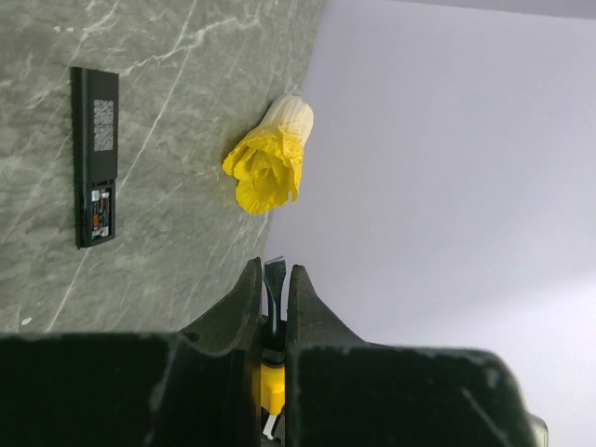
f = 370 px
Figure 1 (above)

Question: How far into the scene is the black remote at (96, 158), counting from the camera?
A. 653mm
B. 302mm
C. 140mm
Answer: B

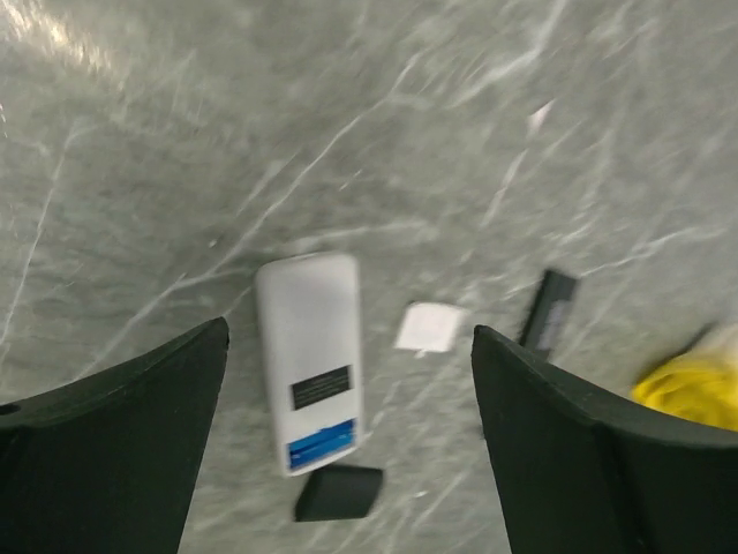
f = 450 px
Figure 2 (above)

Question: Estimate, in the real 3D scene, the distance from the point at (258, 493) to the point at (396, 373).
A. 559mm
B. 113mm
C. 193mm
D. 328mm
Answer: B

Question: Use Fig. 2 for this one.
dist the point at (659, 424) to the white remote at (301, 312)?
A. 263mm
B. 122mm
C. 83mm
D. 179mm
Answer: D

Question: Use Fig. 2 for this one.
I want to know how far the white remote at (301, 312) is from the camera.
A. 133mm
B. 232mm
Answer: B

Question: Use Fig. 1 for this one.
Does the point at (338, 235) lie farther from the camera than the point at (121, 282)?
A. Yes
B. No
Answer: A

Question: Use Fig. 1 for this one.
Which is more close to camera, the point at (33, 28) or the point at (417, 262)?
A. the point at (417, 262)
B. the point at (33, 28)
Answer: B

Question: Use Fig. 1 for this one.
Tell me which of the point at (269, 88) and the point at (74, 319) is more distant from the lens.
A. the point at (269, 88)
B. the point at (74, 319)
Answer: A

